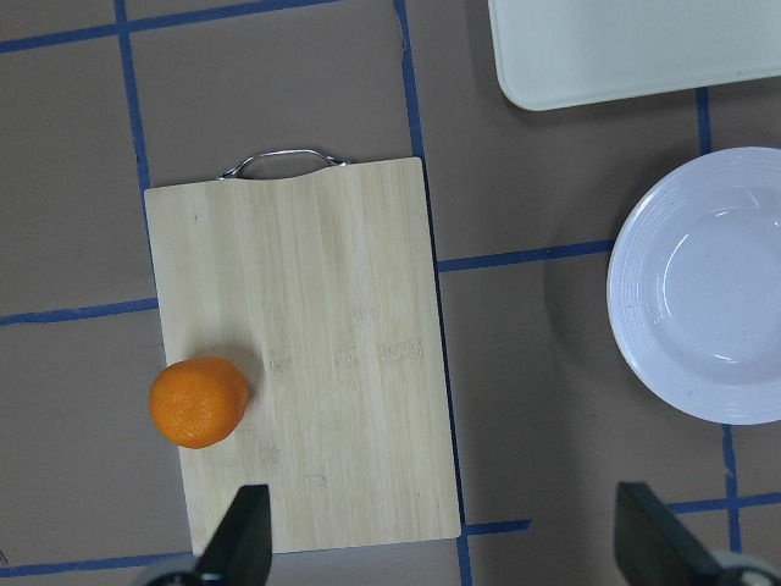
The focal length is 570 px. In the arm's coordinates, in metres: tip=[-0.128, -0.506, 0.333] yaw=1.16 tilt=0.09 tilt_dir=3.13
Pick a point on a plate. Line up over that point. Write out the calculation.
Plate: at (696, 259)
Where the gripper would land: (425, 348)
Gap right in the picture ≈ 0.230 m
Gap up in the picture ≈ 0.073 m
Picture right, in the arm's axes = (cos(yaw), sin(yaw)) = (cos(1.16), sin(1.16)) = (0.399, 0.917)
Picture up, in the arm's axes = (-sin(yaw), cos(yaw)) = (-0.917, 0.399)
Move = gap right × picture right + gap up × picture up = 0.230 × (0.399, 0.917) + 0.073 × (-0.917, 0.399) = (0.025, 0.240) m
New position = tip + move = (-0.128, -0.506) + (0.025, 0.240) = (-0.103, -0.266) m
Length of the move = √(0.025² + 0.240²) = 0.241 m
Lined up before the move (within 0.02 m)? 0.241 ≥ 0.02, so no
